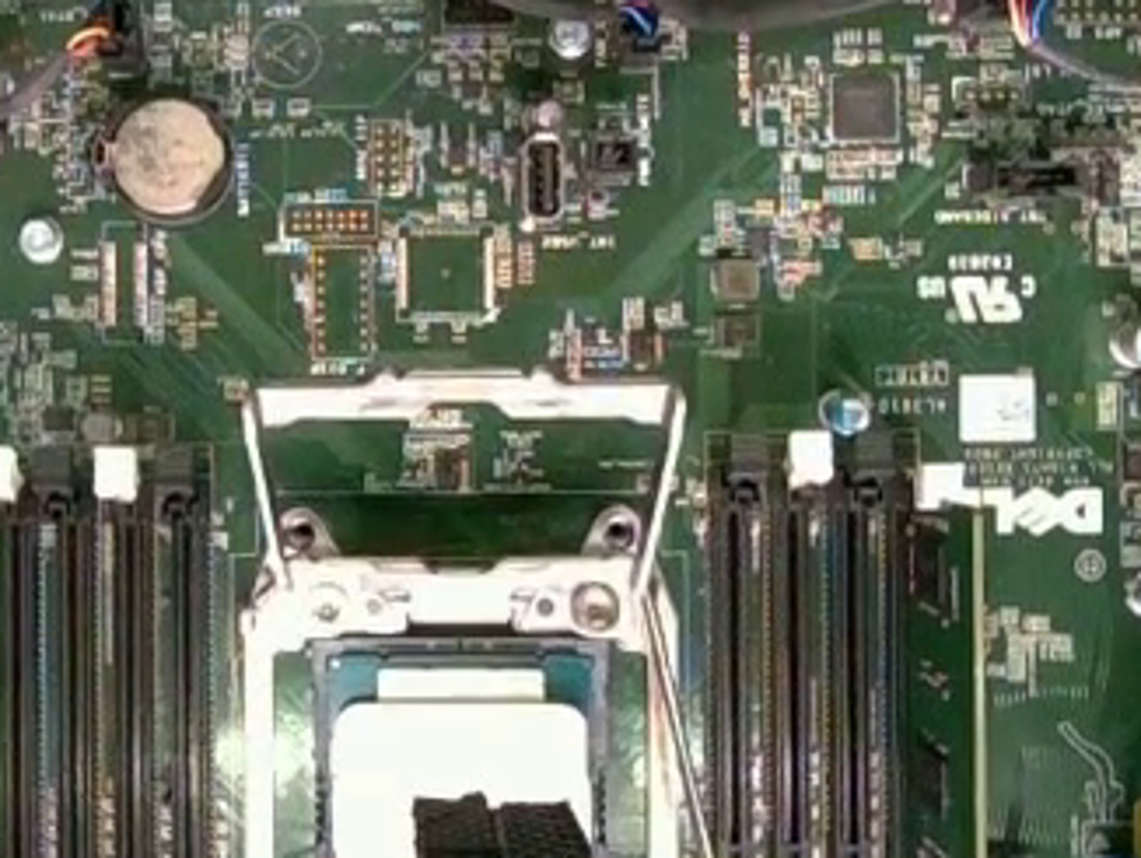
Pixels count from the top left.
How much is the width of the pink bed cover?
I can't answer that: there isn't a pink bed cover in the photo.
